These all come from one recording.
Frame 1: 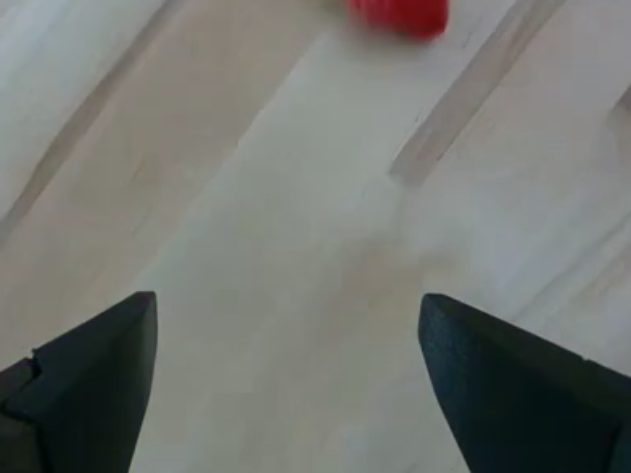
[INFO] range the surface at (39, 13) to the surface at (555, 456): 189 millimetres
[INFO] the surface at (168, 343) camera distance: 172 millimetres
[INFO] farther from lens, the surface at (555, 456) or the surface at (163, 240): The surface at (163, 240)
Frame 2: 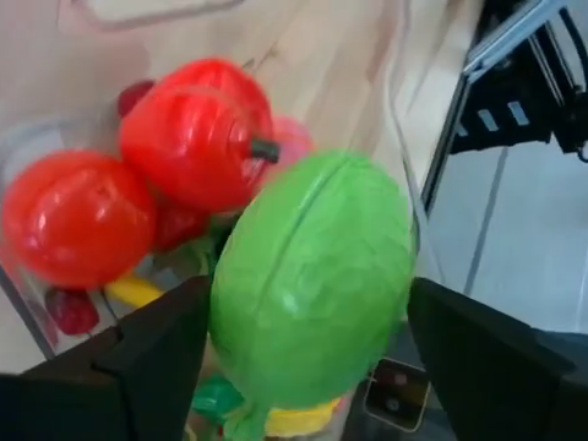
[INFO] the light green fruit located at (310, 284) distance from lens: 86 millimetres
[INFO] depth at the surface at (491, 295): 2210 millimetres
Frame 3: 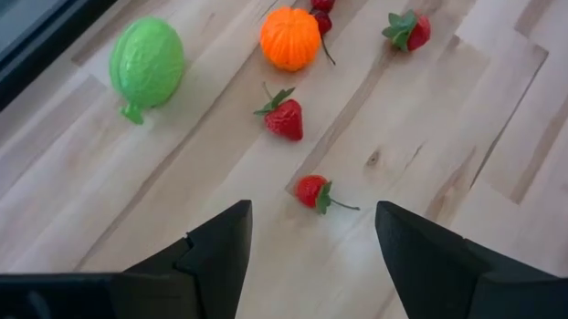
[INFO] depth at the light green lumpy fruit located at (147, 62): 221 millimetres
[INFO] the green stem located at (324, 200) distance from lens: 237 millimetres
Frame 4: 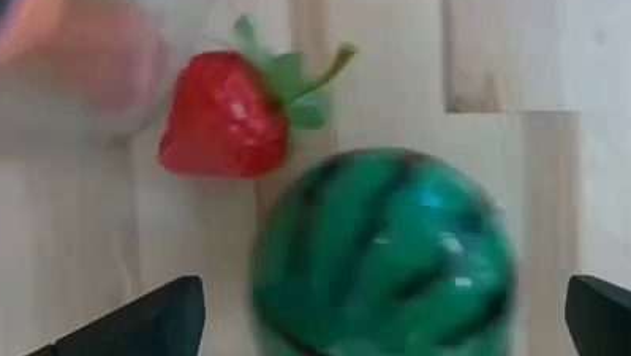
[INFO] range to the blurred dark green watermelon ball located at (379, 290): 99 millimetres
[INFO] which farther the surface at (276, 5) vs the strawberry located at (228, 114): The surface at (276, 5)
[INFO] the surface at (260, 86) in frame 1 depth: 171 millimetres
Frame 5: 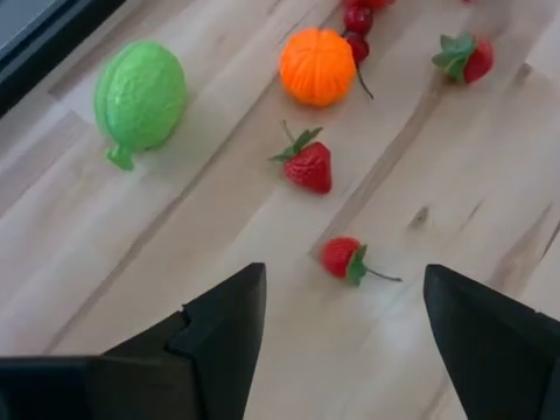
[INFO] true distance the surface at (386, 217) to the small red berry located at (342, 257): 47 millimetres
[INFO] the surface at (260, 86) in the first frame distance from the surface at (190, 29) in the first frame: 30 millimetres
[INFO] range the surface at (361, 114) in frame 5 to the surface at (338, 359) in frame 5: 170 millimetres
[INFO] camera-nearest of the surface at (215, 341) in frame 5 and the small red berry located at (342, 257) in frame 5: The surface at (215, 341) in frame 5
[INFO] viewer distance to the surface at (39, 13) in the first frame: 166 millimetres
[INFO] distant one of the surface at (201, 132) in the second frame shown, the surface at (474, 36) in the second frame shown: The surface at (474, 36) in the second frame shown
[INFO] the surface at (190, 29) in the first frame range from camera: 169 millimetres
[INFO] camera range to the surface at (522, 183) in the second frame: 2484 millimetres
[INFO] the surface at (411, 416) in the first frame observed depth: 177 millimetres
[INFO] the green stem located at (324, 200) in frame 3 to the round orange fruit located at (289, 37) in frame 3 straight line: 134 millimetres
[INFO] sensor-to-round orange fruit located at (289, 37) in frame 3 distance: 237 millimetres
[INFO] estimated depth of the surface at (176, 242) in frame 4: 144 millimetres
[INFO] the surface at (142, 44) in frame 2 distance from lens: 198 millimetres
